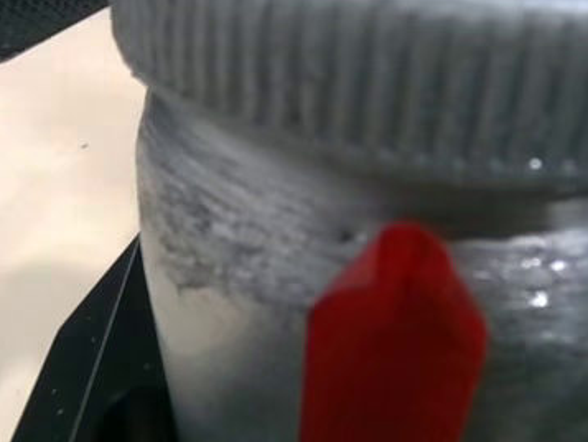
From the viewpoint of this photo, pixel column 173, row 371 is 6 centimetres away.
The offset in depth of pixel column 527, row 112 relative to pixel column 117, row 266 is -2 centimetres.
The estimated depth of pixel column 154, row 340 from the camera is 6 centimetres.
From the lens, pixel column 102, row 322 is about 7 centimetres away.
